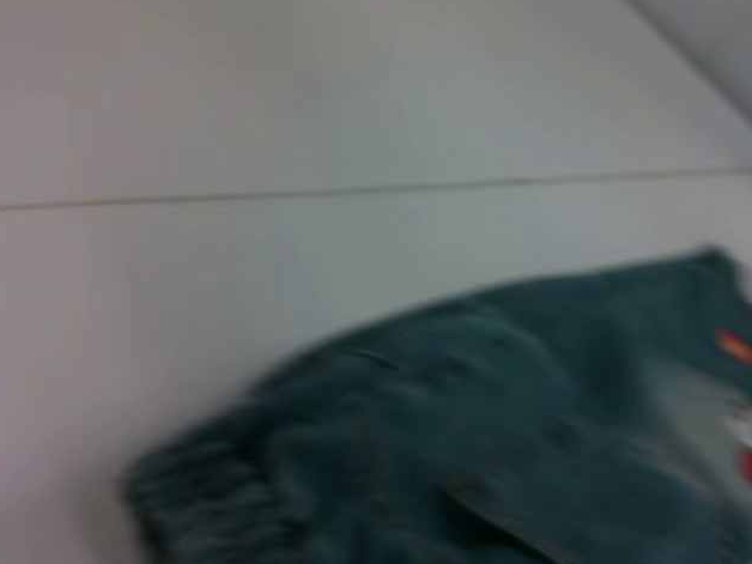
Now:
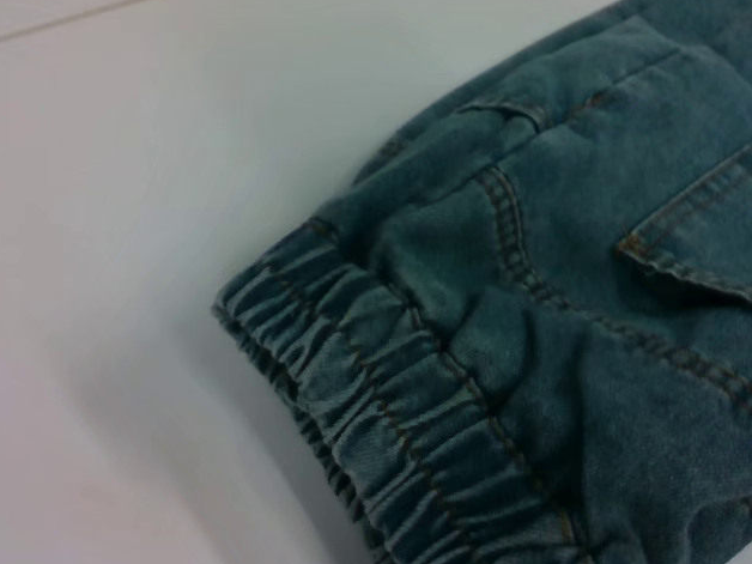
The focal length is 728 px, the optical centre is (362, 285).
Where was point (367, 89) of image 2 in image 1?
[277, 315]
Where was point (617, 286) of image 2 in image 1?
[442, 515]
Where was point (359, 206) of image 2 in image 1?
[256, 412]
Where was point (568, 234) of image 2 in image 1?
[412, 465]
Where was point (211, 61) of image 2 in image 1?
[156, 268]
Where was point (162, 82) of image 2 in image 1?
[112, 276]
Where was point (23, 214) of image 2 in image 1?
out of view
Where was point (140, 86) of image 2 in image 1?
[94, 277]
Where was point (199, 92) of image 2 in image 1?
[141, 291]
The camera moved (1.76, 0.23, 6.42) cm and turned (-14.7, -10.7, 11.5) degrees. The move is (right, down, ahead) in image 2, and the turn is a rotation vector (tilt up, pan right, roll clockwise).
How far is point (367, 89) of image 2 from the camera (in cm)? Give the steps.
In image 1: (277, 315)
Lens distortion: small
Corrected for the turn = (277, 315) rotated by (14.7, 10.7, -11.5) degrees = (402, 130)
Disparity in y = 130 - 89 = 41 px
Pixels from centre = 130 - 285 = -155 px
Depth = (focal length · move down - pixels from centre · move ahead) / disparity = (728 · 0.23 - (-155) · 6.42) / 41 = (167.44 - (-995.1)) / 41 = 1162.54 / 41 = 28.4 cm
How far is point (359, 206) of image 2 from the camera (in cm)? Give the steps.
In image 1: (256, 412)
Lens distortion: small
Corrected for the turn = (256, 412) rotated by (14.7, 10.7, -11.5) degrees = (401, 229)
Disparity in x = 401 - 359 = 42 px
Pixels from centre = 401 - 362 = 39 px
Depth = (focal length · move right - pixels from centre · move ahead) / disparity = (728 · 1.76 - 39 · 6.42) / 42 = (1281.28 - 250.38) / 42 = 1030.9 / 42 = 24.5 cm
